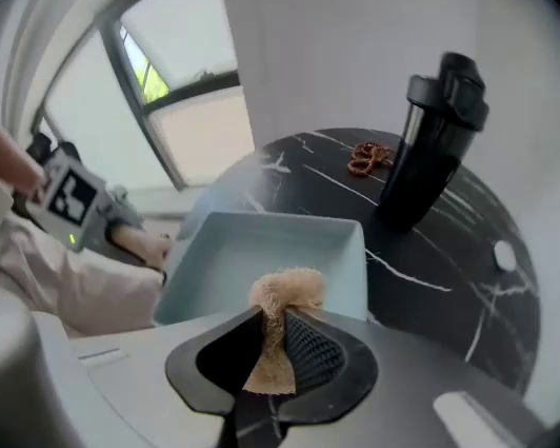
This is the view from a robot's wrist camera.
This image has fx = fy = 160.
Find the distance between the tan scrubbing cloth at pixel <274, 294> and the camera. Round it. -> Around 10cm.
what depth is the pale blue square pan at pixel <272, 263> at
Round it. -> Around 19cm.
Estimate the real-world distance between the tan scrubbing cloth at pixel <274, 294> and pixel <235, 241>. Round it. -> Around 13cm.
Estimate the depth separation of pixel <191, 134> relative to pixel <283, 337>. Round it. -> Around 95cm.
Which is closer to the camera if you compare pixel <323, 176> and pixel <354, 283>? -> Pixel <354, 283>.
